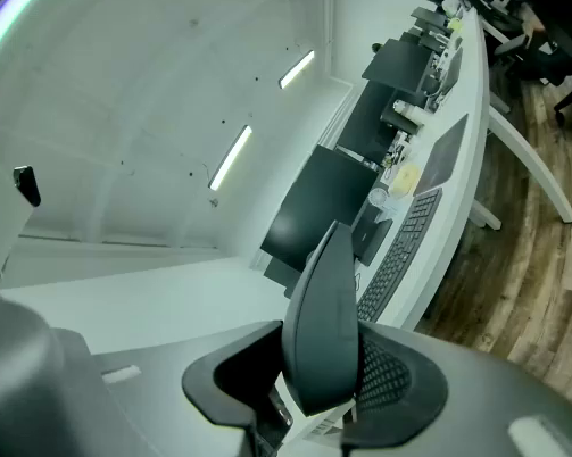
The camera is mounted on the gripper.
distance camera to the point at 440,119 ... 0.48 m.
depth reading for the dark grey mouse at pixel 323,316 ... 0.07 m.
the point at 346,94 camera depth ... 3.46 m.
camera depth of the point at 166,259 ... 2.52 m.
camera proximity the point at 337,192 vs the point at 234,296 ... The point at 337,192.
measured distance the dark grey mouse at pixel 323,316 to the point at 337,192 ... 0.68 m.
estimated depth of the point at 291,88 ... 3.46 m.
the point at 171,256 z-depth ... 2.72 m.
